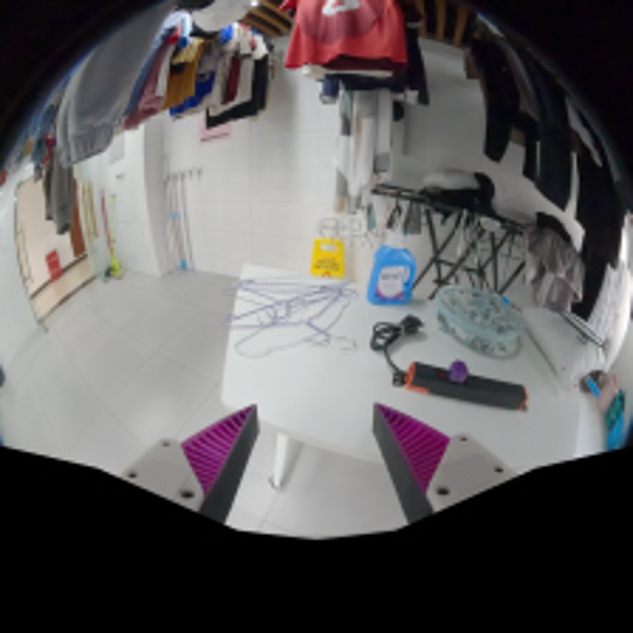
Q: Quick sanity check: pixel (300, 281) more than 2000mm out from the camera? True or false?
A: false
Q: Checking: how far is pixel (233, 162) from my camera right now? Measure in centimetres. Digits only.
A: 171.0
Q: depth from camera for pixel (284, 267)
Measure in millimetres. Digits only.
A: 2193
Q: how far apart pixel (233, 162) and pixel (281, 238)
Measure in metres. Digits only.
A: 0.822
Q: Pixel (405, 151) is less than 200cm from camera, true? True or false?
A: true
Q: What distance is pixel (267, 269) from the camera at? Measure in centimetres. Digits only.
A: 96.0
